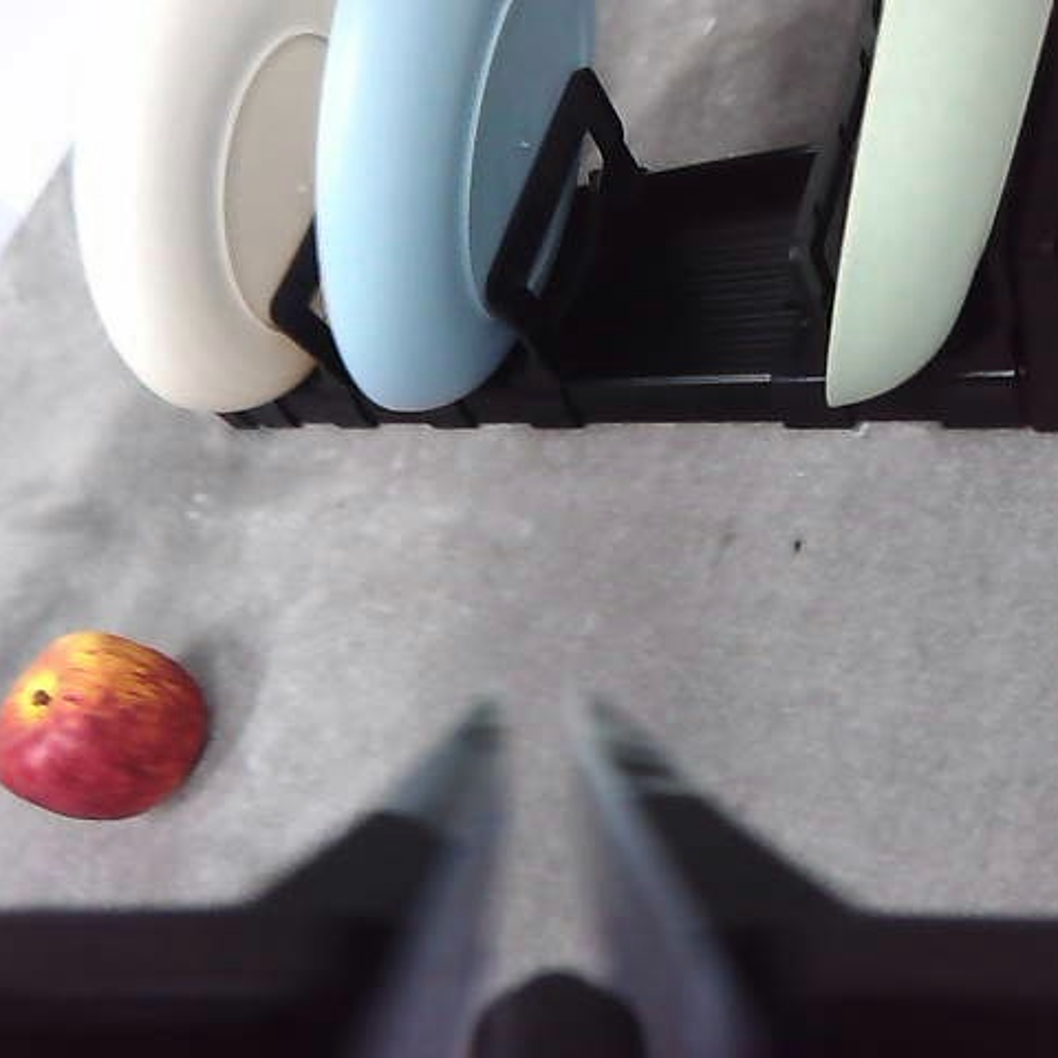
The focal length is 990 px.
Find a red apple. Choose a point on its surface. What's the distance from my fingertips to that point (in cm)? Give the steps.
Where the fingertips would meet: pixel (541, 718), depth ≈ 13.4 cm
Red apple: pixel (100, 724), depth ≈ 37.4 cm
Ahead = object depth - fingertip depth = 37.4 - 13.4 = 24.0 cm
Right of the fingertips ≈ -16.5 cm
Down from the fingertips ≈ 4.8 cm
Total distance = sqrt(ahead^2 + right^2 + down^2) = sqrt(24.0^2 + (-16.5)^2 + 4.8^2) = 29.5 cm
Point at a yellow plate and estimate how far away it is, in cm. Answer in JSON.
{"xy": [173, 199], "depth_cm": 34.5}
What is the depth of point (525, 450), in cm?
40.1
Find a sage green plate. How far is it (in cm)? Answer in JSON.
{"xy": [933, 177], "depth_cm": 19.3}
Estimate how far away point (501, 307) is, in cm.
34.2
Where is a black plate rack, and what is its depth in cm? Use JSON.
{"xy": [702, 287], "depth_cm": 38.7}
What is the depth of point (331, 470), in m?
0.462
